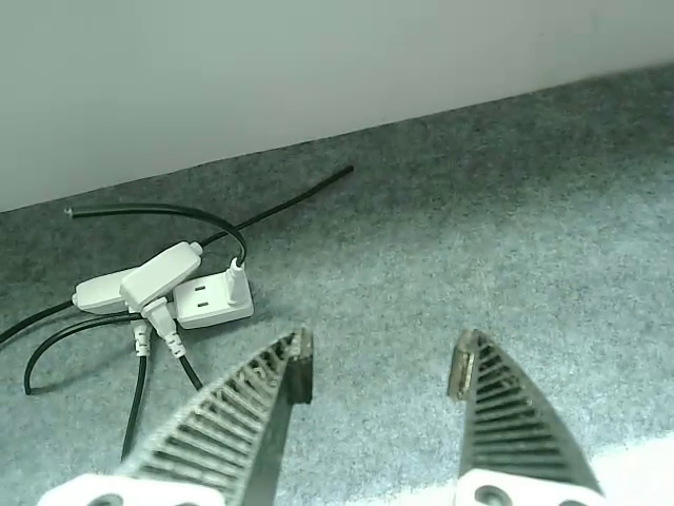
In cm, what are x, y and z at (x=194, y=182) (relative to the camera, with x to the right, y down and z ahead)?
(-12.5, -5.7, 38.2)

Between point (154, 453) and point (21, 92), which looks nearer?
point (154, 453)

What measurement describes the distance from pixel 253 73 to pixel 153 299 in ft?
0.533

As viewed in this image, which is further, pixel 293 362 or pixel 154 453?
pixel 293 362

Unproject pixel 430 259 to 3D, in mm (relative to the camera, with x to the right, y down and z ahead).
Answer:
(57, 4, 335)

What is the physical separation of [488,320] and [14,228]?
1.228 feet

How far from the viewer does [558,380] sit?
0.291m

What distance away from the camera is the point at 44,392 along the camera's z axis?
0.326 metres

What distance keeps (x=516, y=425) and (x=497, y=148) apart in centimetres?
30.8

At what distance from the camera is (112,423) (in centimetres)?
31.2

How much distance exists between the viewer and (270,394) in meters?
0.102

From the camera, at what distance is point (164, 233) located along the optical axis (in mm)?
367

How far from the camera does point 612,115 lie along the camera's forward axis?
36.7cm

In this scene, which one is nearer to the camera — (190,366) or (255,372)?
(255,372)

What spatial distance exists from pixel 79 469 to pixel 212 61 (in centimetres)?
27.3

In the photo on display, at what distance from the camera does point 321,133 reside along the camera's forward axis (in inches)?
15.11

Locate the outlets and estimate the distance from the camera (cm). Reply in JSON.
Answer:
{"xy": [212, 300], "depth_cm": 31.5}

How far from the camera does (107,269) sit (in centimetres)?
35.9
